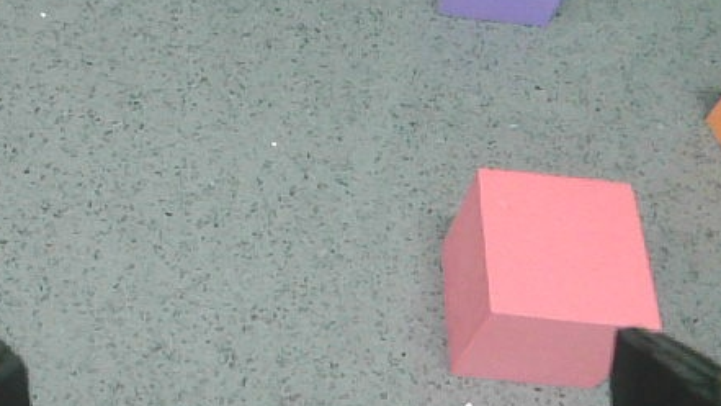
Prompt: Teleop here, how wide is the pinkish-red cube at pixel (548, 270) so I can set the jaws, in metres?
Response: 0.084 metres

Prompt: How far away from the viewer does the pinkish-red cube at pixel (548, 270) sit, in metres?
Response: 0.283 metres

